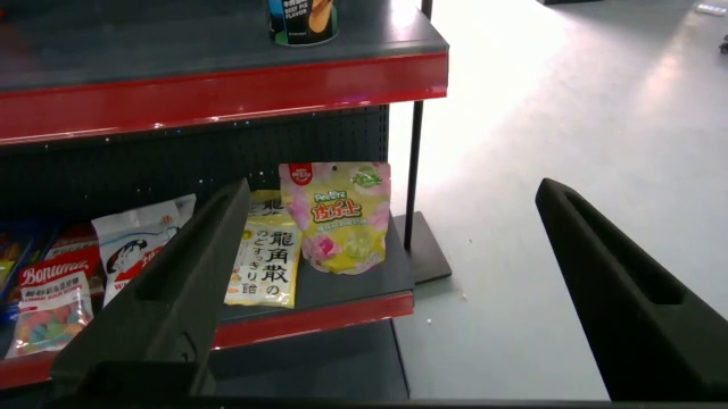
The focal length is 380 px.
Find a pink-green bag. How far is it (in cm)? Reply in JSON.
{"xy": [339, 216], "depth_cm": 59.7}
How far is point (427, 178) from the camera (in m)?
1.626
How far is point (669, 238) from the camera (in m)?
1.419
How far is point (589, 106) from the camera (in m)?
2.023
